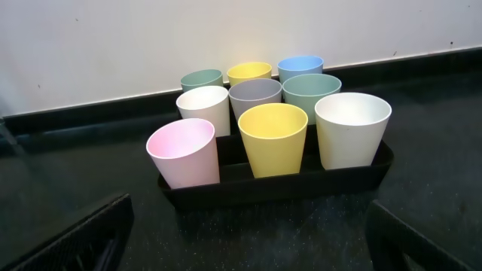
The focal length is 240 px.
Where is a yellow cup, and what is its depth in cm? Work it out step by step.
Location: (273, 139)
Edges: (243, 143), (305, 135)
Span in pixels = sqrt((305 - 243)**2 + (143 - 135)**2) = 63 px
Physical span ~ 7.1 cm
Depth = focal length * physical span / span in pixels = 240 * 7.1 / 63 = 27.0 cm
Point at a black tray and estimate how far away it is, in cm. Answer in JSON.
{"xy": [279, 189], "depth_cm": 28.7}
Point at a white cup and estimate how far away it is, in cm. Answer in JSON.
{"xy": [352, 128], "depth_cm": 26.3}
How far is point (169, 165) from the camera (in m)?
0.259
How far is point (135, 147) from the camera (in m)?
0.460
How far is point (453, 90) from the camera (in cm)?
47.1
